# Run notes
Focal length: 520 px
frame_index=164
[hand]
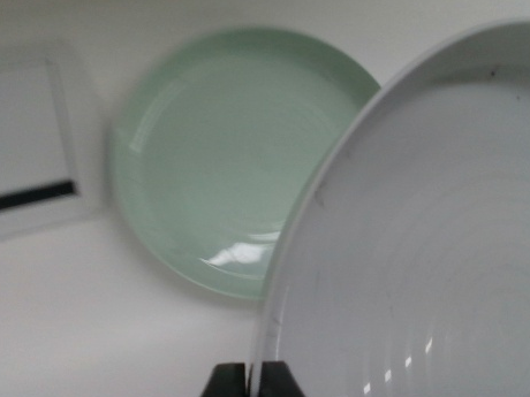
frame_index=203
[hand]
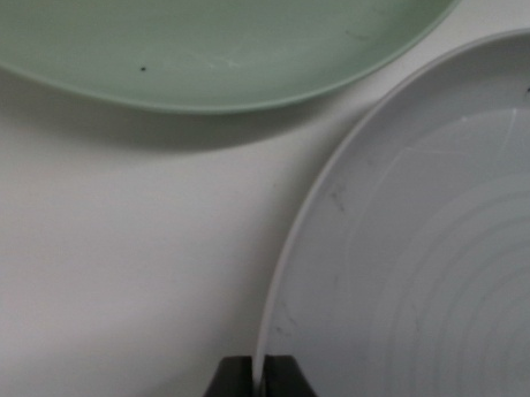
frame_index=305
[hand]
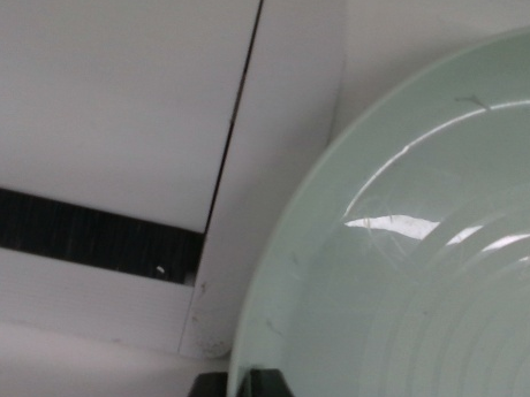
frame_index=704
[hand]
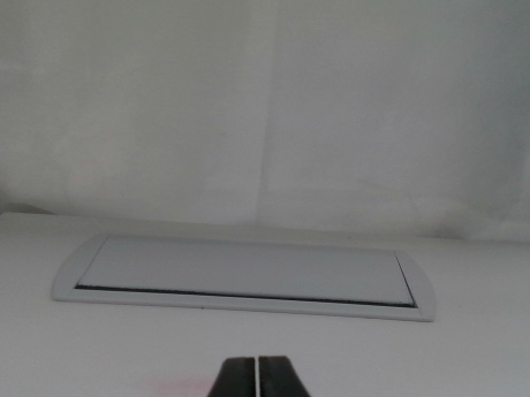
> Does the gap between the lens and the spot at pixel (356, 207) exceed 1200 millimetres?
nope
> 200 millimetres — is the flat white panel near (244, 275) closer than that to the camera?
nope
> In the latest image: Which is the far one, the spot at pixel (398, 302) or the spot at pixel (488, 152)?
The spot at pixel (488, 152) lies farther out.
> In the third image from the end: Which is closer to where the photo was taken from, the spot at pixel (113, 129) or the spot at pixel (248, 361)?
The nearer one is the spot at pixel (248, 361).
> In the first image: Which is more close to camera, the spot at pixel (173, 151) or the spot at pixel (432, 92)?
The spot at pixel (432, 92) sits closer.
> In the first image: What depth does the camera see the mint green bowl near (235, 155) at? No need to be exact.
Its depth is about 349 millimetres.
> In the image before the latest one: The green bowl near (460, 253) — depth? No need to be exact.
About 122 millimetres from the camera.
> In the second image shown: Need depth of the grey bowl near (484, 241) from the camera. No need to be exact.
Looks like 140 millimetres.
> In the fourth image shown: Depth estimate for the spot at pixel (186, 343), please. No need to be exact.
Close to 390 millimetres.
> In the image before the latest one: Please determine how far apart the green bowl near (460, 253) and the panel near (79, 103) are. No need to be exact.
93 millimetres or so.
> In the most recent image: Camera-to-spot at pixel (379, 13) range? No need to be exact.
Estimated at 476 millimetres.
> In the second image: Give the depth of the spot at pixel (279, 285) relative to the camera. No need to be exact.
That's 123 millimetres.
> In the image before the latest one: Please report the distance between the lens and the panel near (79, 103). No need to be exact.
It's roughly 114 millimetres from the lens.
